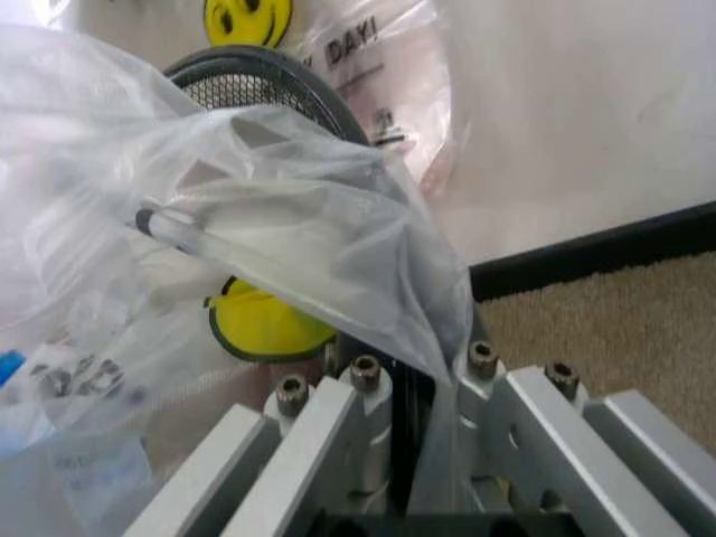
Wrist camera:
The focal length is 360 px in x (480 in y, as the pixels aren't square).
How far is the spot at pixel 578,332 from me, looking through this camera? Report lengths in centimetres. About 43.2 cm.
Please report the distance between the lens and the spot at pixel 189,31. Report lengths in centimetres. Looks like 35.8 cm.
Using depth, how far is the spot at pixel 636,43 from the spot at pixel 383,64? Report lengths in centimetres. Estimated: 22.9 cm.
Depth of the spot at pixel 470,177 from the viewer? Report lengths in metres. Close to 0.417 m.
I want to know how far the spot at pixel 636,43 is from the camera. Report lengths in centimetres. I'd say 32.4 cm.
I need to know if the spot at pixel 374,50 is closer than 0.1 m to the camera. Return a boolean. False
